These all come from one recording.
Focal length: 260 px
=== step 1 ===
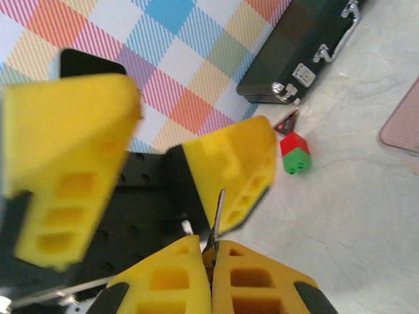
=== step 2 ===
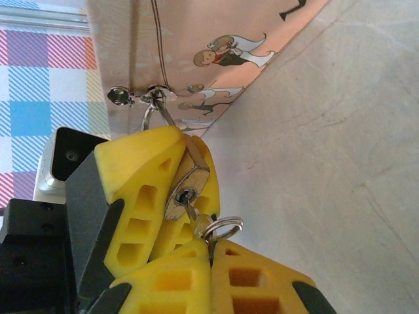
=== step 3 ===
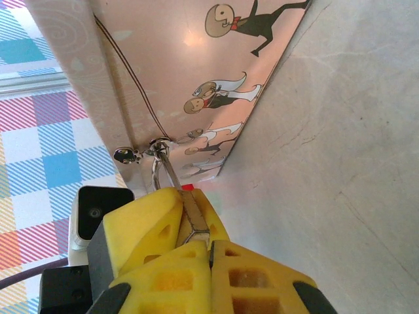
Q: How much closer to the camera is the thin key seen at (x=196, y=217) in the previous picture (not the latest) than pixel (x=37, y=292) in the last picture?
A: 52 cm
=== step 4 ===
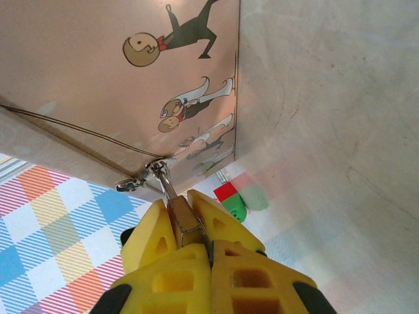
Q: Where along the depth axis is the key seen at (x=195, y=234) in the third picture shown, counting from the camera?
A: Approximately 10 cm
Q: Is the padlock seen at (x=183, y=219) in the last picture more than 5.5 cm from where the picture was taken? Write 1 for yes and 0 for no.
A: 1
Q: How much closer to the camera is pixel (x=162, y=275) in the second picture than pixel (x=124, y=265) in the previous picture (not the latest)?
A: 2 cm
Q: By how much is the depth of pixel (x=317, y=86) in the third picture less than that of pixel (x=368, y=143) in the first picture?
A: 23 cm
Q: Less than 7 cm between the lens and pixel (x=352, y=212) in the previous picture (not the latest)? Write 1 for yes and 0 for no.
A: 0
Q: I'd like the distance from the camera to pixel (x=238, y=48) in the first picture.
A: Approximately 66 cm
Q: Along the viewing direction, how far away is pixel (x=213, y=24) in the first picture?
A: Approximately 63 cm
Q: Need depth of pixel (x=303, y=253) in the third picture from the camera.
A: Approximately 13 cm
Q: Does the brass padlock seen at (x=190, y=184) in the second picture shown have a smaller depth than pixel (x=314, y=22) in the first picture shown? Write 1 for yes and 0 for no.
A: 1
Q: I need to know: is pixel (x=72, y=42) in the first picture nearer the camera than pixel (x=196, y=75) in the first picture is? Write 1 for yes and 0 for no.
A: 1
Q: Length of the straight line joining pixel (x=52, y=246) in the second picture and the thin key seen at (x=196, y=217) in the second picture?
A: Approximately 7 cm
